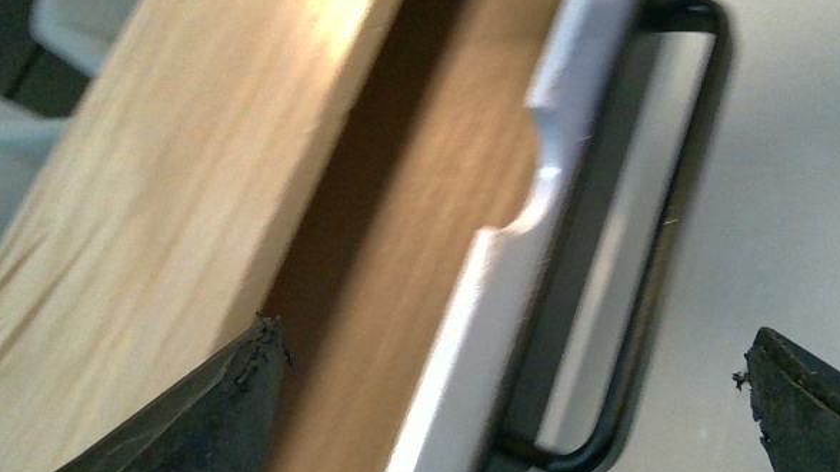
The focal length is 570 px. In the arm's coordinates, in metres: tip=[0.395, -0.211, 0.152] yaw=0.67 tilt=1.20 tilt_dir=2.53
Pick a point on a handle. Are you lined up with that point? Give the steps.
Handle: pixel (657, 230)
Spot straight below the gripper: (644, 424)
Offset right in the image ~ 0.015 m
Offset up in the image ~ 0.052 m
Image right, in the arm's axes = (cos(yaw), sin(yaw)) = (cos(0.67), sin(0.67)) = (0.784, 0.621)
Image up, in the arm's axes = (-sin(yaw), cos(yaw)) = (-0.621, 0.784)
Move = offset right * image right + offset up * image up = 0.015 * (0.784, 0.621) + 0.052 * (-0.621, 0.784) = (-0.021, 0.050) m
Goal = tip + move = (0.395, -0.211) + (-0.021, 0.050) = (0.374, -0.161) m
Length of the move = sqrt((-0.021)**2 + 0.050**2) = 0.054 m
Lined up (within 0.02 m)? 0.054 >= 0.02, so no
